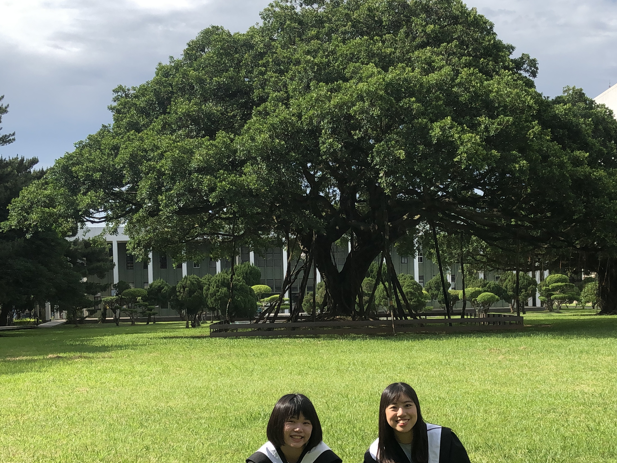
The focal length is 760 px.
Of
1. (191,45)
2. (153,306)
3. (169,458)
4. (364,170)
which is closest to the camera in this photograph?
(169,458)

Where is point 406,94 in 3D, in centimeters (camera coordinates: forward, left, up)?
(1929, -247, 339)

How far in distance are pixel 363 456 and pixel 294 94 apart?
16.0 metres

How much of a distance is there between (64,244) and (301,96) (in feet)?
61.2

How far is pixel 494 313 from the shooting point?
32.5 metres

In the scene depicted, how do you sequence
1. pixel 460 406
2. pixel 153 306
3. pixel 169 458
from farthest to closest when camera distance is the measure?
pixel 153 306
pixel 460 406
pixel 169 458

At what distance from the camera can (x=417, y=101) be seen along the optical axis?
19.0 m

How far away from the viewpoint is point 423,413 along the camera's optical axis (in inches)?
320

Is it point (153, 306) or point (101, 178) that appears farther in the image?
point (153, 306)

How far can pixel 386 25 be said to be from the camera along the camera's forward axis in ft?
76.3

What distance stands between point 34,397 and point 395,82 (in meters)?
12.0

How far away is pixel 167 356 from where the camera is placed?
16.3 metres

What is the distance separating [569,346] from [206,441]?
427 inches

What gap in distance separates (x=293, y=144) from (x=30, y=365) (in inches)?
335

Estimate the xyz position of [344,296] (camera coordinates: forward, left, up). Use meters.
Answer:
(24.72, -1.18, -2.12)

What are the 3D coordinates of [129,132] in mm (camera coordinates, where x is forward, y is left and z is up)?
(24200, 5479, 3004)

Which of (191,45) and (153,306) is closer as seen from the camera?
(191,45)

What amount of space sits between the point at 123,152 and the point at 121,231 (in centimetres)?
3910

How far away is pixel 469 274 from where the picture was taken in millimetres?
43077

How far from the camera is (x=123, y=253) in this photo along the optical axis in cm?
6413

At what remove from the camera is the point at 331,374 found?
39.2ft

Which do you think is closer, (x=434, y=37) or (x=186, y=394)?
(x=186, y=394)

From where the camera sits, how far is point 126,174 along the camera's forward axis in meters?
21.9
